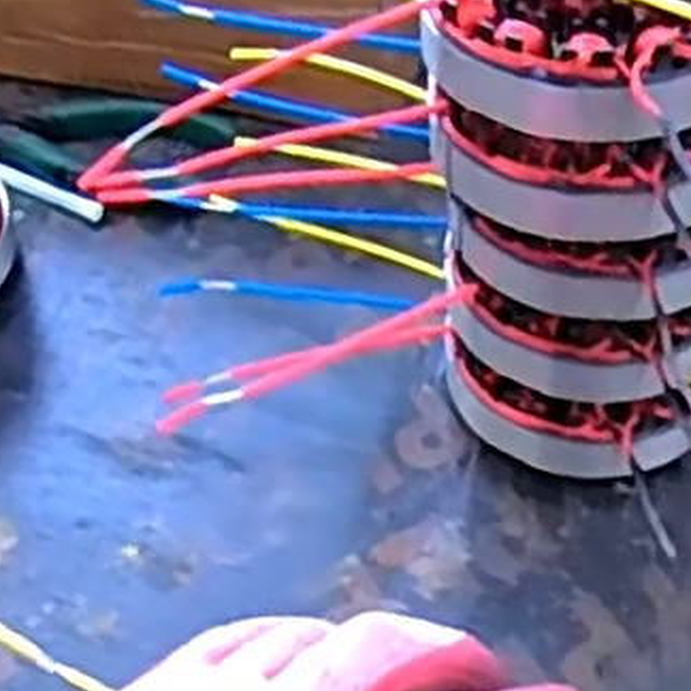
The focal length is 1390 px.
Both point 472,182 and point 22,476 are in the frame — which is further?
point 22,476

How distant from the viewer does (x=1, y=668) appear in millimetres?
410

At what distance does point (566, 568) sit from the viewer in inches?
16.56

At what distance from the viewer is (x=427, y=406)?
0.462 meters

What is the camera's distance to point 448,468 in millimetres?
446

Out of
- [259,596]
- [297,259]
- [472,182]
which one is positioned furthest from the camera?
[297,259]

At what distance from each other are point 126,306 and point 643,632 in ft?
0.690

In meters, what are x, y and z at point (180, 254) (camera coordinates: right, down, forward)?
(-0.061, -0.034, 0.515)

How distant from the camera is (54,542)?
0.434 metres

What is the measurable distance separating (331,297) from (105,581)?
0.416 feet

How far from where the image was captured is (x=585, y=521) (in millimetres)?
430

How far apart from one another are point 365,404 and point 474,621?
86 millimetres

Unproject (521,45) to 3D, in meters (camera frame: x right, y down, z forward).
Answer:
(0.041, -0.070, 0.323)

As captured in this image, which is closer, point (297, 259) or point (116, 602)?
point (116, 602)

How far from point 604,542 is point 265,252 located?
165 millimetres

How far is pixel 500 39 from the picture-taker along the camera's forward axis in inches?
12.73

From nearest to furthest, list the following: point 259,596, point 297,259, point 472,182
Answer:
point 472,182, point 259,596, point 297,259

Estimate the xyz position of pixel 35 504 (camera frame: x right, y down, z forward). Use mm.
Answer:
(-98, 50, 444)

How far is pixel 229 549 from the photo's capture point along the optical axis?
43.2 centimetres

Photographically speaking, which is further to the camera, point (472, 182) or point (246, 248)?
point (246, 248)

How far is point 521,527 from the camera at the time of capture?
1.411 ft

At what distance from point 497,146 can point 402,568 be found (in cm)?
13.9

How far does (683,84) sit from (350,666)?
0.156m
